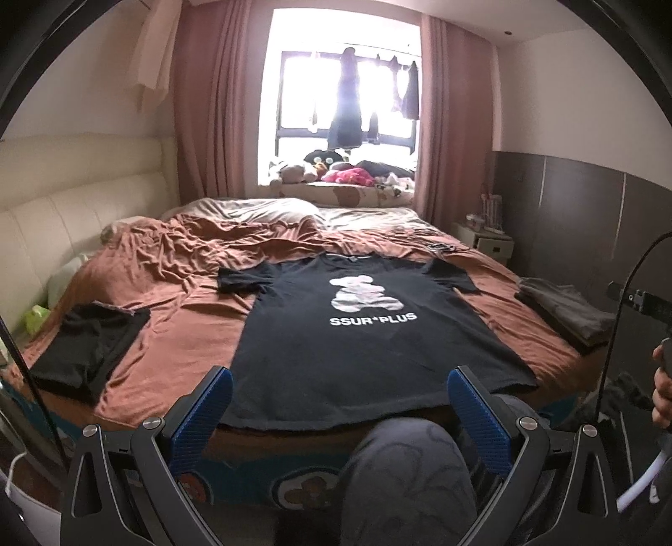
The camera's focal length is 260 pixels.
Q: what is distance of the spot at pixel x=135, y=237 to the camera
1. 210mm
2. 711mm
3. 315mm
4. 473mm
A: 2
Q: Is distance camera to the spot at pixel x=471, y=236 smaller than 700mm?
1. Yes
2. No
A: 2
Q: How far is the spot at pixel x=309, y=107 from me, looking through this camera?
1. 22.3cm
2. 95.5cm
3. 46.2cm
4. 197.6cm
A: 4
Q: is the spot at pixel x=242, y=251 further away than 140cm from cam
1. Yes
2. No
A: 2
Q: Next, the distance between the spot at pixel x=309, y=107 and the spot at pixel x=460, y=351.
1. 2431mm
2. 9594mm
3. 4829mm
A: 1
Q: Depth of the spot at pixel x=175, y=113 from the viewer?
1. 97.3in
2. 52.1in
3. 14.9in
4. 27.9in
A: 2
